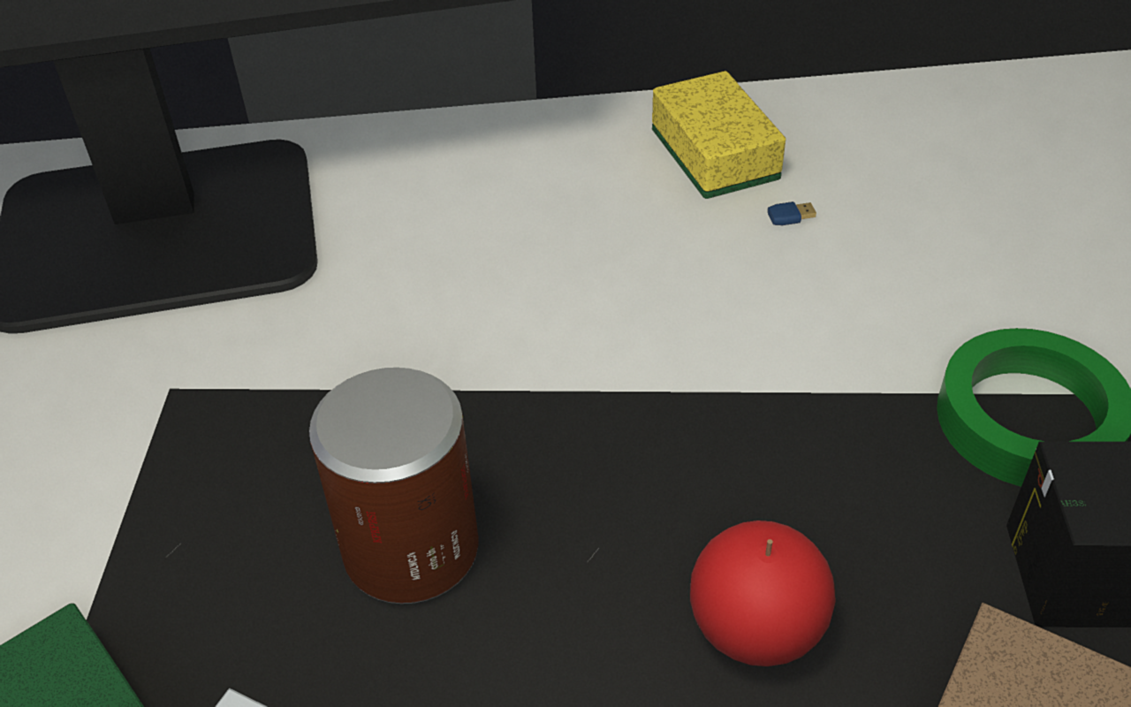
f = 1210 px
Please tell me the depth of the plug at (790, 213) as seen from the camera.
Maybe 0.846 metres.

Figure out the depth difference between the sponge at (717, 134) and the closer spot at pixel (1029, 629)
by 0.307 metres

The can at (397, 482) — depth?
0.562 metres or so.

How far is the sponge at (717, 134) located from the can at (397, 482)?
Somewhere around 0.416 metres.

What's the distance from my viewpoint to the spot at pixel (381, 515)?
0.578 metres, roughly.

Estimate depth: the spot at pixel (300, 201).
0.867 metres from the camera.

